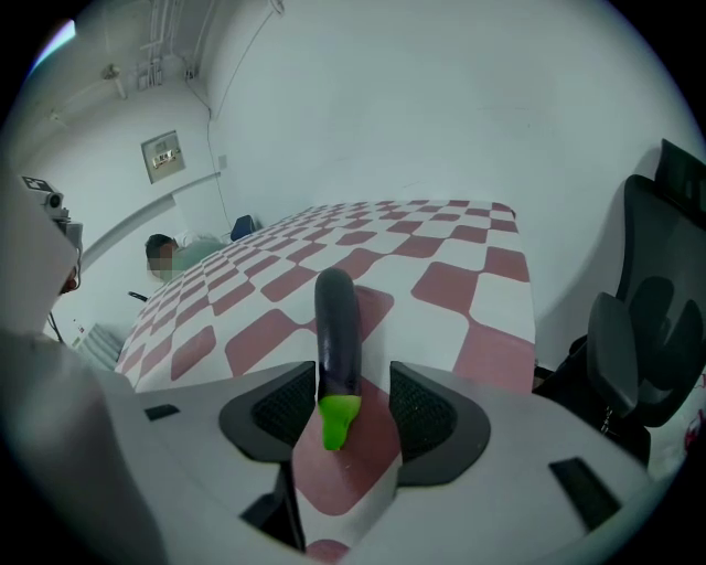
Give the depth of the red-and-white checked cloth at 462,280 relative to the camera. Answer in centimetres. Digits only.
17.7
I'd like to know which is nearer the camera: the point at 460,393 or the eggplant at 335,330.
point at 460,393
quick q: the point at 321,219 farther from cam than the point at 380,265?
yes
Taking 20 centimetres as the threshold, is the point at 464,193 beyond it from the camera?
yes
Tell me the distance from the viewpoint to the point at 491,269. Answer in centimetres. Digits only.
18.0
